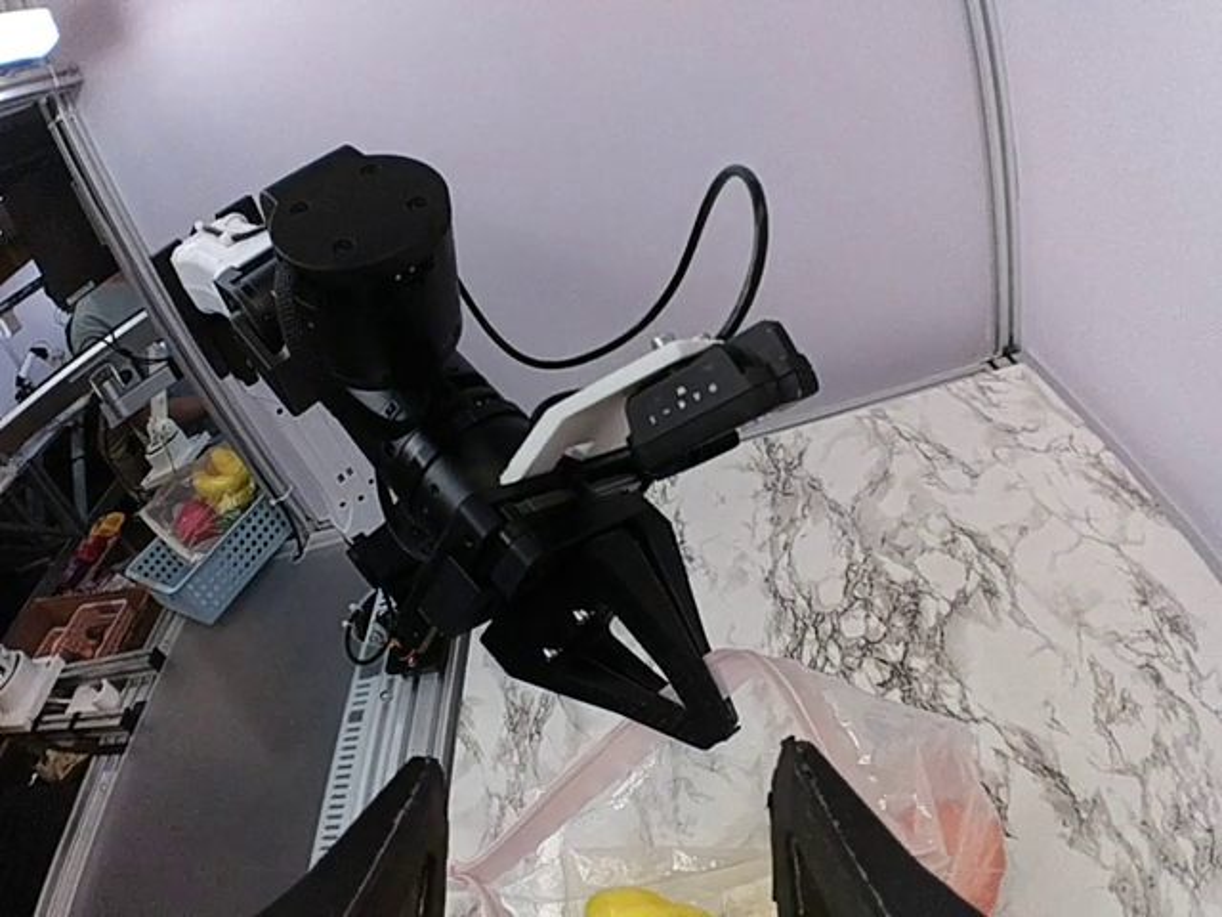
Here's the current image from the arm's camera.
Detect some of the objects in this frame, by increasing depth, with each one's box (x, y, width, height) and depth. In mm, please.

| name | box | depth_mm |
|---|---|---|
| blue plastic basket | [126, 497, 166, 128] | 783 |
| yellow toy | [193, 447, 63, 69] | 866 |

